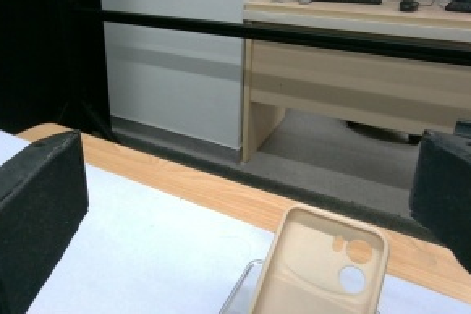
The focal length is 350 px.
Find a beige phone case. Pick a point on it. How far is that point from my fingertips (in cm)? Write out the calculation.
Where the fingertips would meet: at (243, 141), depth ≈ 11.2 cm
Beige phone case: at (327, 258), depth ≈ 26.7 cm
Ahead = object depth − fingertip depth = 26.7 − 11.2 = 15.5 cm
Right of the fingertips ≈ 7.6 cm
Down from the fingertips ≈ 9.8 cm
Straight-line distance = √(ahead² + right² + down²) = √(15.5² + 7.6² + 9.8²) = 19.9 cm
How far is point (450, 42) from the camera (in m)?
1.077
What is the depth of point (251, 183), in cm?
155.0
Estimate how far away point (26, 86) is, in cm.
151.6
